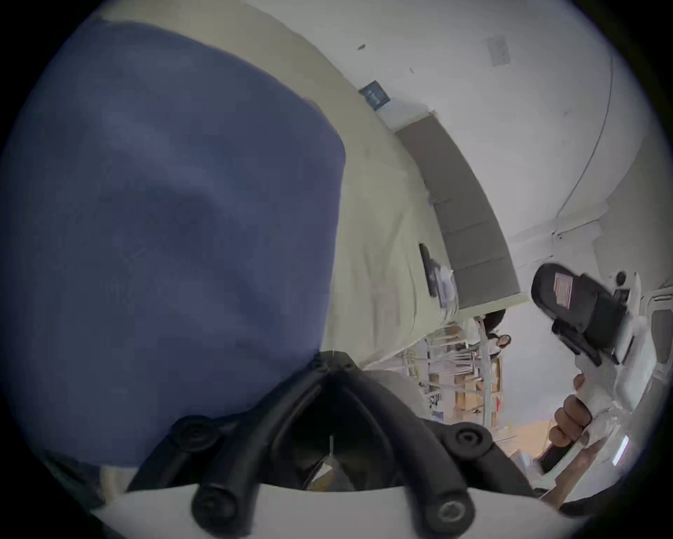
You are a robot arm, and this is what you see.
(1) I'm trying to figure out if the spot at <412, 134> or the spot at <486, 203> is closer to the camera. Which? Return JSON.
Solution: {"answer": "spot at <486, 203>"}
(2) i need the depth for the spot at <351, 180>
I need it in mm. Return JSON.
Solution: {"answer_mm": 260}
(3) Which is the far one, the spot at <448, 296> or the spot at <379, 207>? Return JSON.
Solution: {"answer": "spot at <448, 296>"}
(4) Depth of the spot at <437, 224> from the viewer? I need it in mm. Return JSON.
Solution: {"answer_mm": 784}
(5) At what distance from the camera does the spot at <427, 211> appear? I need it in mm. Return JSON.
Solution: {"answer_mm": 699}
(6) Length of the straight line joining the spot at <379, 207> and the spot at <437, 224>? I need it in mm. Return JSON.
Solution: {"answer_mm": 599}
